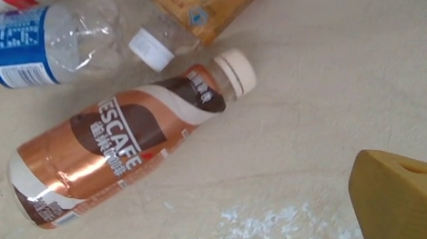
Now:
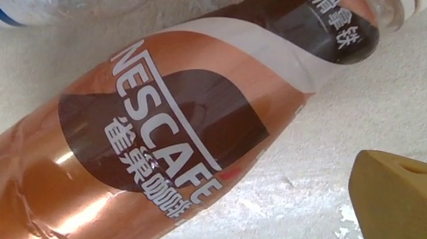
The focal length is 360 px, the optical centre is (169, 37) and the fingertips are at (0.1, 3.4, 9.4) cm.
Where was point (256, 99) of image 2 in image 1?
[163, 123]
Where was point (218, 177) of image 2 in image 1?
[139, 155]
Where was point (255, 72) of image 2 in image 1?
[165, 111]
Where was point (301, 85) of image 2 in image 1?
[186, 120]
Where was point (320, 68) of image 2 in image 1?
[196, 113]
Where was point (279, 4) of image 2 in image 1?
[180, 82]
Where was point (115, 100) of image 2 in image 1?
[97, 115]
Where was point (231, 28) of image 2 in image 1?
[156, 90]
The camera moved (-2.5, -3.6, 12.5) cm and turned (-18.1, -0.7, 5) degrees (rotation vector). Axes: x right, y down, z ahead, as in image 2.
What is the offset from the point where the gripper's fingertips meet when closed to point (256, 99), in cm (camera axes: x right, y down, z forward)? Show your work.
Same point in image 1: (163, 123)
Lens distortion: small
With the camera's turn undone = (163, 123) rotated by (18.1, 0.7, -5) degrees = (170, 8)
Disparity in y = 8 - 99 = -91 px
Pixels from centre = 8 - 37 = -29 px
Depth = (focal length * move down - pixels from centre * move ahead) / disparity = (360 * (-3.6) - (-29) * 12.5) / (-91) = (-1296 - (-362.5)) / (-91) = -933.5 / (-91) = 10.3 cm
Right of the camera = (x - centre x) * depth / focal length = (256 - 169) * 10.3 / 360 = 2.5 cm
Down from the camera = (y - centre y) * depth / focal length = (99 - 37) * 10.3 / 360 = 1.8 cm
Offset = (right, down, depth) - fingertips = (2.5, 1.8, 10.3) - (0.1, 3.4, 9.4) = (2.4, -1.6, 0.9) cm
Is that point where the fingertips would close? no
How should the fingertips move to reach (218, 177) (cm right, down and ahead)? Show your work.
Same point in image 1: (139, 155)
Lens distortion: small
With the camera's turn undone = (139, 155) rotated by (18.1, 0.7, -5) degrees = (150, 39)
Disparity in y = 39 - 177 = -138 px
Pixels from centre = 39 - 37 = 2 px
Depth = (focal length * move down - pixels from centre * move ahead) / disparity = (360 * (-3.6) - 2 * 12.5) / (-138) = (-1296 - 25) / (-138) = -1321 / (-138) = 9.6 cm
Right of the camera = (x - centre x) * depth / focal length = (218 - 169) * 9.6 / 360 = 1.3 cm
Down from the camera = (y - centre y) * depth / focal length = (177 - 37) * 9.6 / 360 = 3.7 cm
Offset = (right, down, depth) - fingertips = (1.3, 3.7, 9.6) - (0.1, 3.4, 9.4) = (1.2, 0.3, 0.2) cm
Is that point where the fingertips would close? yes
